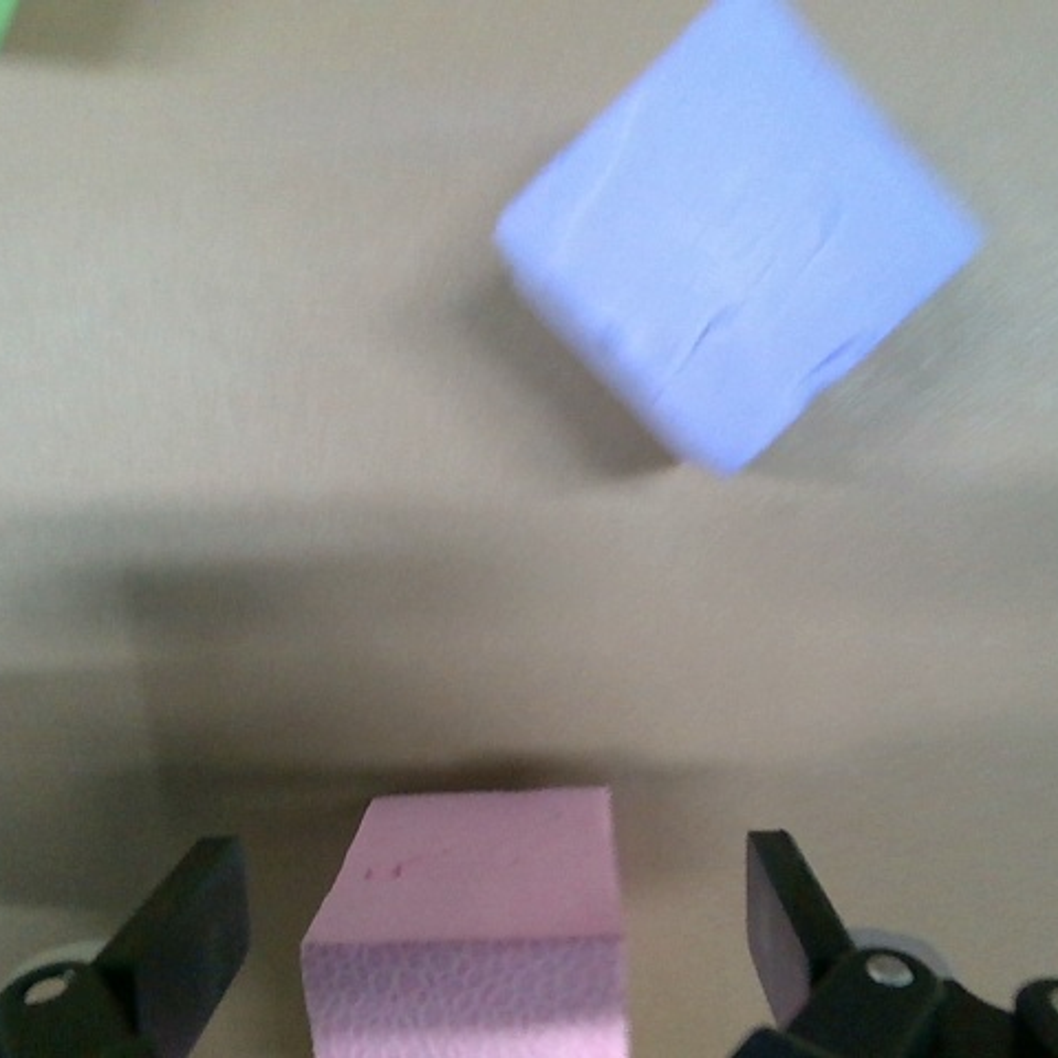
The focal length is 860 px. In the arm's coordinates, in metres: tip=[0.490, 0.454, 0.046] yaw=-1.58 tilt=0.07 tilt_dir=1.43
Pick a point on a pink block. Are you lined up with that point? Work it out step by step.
Pink block: at (463, 937)
Spot straight below the gripper: (523, 749)
Error right in the picture ≈ -0.005 m
Error up in the picture ≈ -0.012 m
Picture right, in the arm's axes = (cos(yaw), sin(yaw)) = (cos(-1.58), sin(-1.58)) = (-0.009, -1.000)
Picture up, in the arm's axes = (-sin(yaw), cos(yaw)) = (1.000, -0.009)
Move = error right · picture right + error up · picture up = -0.005 · (-0.009, -1.000) + (-0.012) · (1.000, -0.009) = (-0.012, 0.005) m
New position = tip + move = (0.490, 0.454) + (-0.012, 0.005) = (0.478, 0.459) m
Length of the move = √((-0.012)² + 0.005²) = 0.013 m
Lined up (within 0.02 m)? 0.013 < 0.02, so yes
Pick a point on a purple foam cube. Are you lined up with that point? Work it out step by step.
Purple foam cube: at (737, 230)
Spot straight below the gripper: (523, 749)
Error right in the picture ≈ 0.043 m
Error up in the picture ≈ 0.111 m
Picture right, in the arm's axes = (cos(yaw), sin(yaw)) = (cos(-1.58), sin(-1.58)) = (-0.009, -1.000)
Picture up, in the arm's axes = (-sin(yaw), cos(yaw)) = (1.000, -0.009)
Move = error right · picture right + error up · picture up = 0.043 · (-0.009, -1.000) + 0.111 · (1.000, -0.009) = (0.111, -0.044) m
New position = tip + move = (0.490, 0.454) + (0.111, -0.044) = (0.601, 0.410) m
Length of the move = √(0.111² + (-0.044)²) = 0.119 m
Lined up (within 0.02 m)? 0.119 ≥ 0.02, so no
